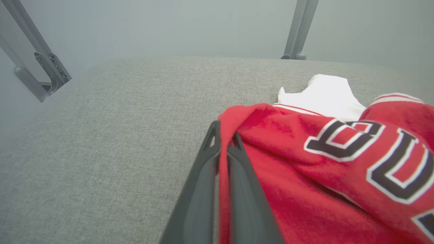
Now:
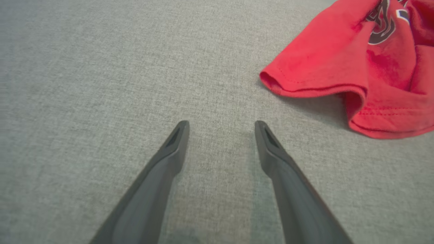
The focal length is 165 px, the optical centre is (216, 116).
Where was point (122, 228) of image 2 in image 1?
on the gripper
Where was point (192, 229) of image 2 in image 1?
out of view
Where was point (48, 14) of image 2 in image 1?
[68, 148]
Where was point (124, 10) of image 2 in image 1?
[137, 134]
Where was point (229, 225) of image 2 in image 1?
out of view
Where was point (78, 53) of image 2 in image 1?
[97, 204]
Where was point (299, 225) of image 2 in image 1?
on the gripper
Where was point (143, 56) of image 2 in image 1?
[158, 200]
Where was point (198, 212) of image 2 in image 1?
out of view
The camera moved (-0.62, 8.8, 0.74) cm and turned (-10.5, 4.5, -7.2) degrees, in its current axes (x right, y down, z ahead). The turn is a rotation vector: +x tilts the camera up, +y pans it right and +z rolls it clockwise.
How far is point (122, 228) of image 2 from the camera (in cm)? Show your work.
Same point in image 1: it moves with the camera, so can't triangulate
Depth by eye: about 5.3 cm
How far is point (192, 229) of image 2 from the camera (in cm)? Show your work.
Same point in image 1: out of view, so can't triangulate
Depth by eye: about 8.4 cm
